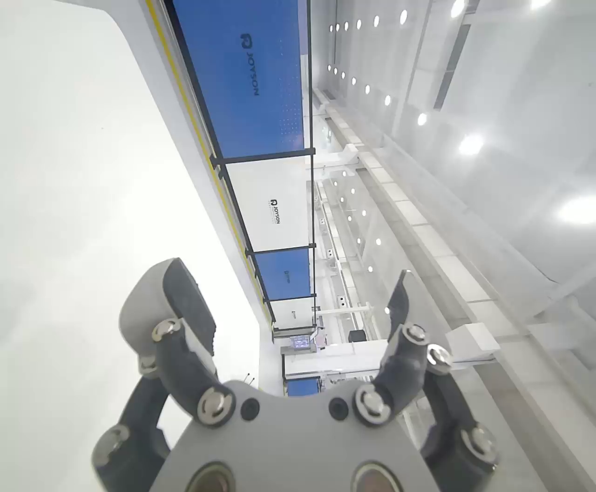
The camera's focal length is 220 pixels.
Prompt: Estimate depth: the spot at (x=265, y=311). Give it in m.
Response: 3.910 meters from the camera.

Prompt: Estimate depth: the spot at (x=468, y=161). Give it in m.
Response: 4.314 meters from the camera.

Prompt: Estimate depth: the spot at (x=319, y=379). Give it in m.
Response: 4.066 meters from the camera.

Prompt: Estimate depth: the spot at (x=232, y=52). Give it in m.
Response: 1.674 meters from the camera.

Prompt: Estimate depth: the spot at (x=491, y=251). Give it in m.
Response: 3.999 meters from the camera.

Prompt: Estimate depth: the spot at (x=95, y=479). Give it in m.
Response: 0.188 meters from the camera.

